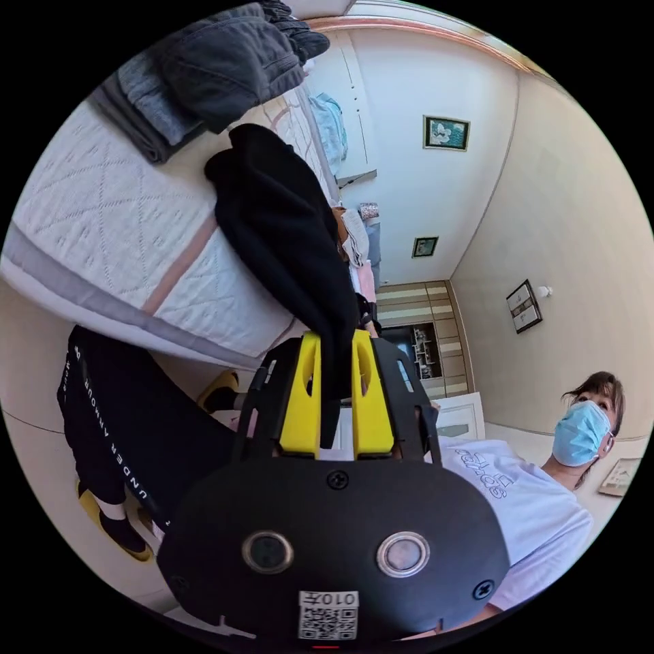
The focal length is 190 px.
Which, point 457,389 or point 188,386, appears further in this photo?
point 457,389

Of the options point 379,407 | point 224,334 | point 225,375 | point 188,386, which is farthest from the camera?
point 225,375

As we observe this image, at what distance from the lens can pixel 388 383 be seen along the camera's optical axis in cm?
8.3

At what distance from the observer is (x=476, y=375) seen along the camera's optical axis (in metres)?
3.091

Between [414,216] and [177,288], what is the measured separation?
316.7 cm

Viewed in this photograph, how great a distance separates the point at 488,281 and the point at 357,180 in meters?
2.623

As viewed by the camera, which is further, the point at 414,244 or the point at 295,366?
the point at 414,244

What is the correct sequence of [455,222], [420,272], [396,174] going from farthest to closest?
[420,272] → [455,222] → [396,174]

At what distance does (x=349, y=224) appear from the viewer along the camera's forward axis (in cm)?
84.0

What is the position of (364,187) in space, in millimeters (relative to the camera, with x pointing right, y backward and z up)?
(448, -1959, 1828)

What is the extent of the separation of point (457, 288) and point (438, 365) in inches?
68.76

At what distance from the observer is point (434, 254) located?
314.8 centimetres

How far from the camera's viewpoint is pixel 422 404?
0.240ft

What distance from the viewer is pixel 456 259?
10.617 ft

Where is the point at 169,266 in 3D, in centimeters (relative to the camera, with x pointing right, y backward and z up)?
(-12.0, -10.8, 5.0)

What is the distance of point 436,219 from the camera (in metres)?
2.369

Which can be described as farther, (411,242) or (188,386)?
(411,242)

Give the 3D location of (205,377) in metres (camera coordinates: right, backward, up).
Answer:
(-0.503, -0.674, -0.180)

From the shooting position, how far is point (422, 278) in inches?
153.90

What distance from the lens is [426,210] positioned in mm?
2253

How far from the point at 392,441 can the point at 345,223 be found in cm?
93.9

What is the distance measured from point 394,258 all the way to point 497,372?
9.107ft

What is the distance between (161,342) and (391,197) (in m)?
2.858
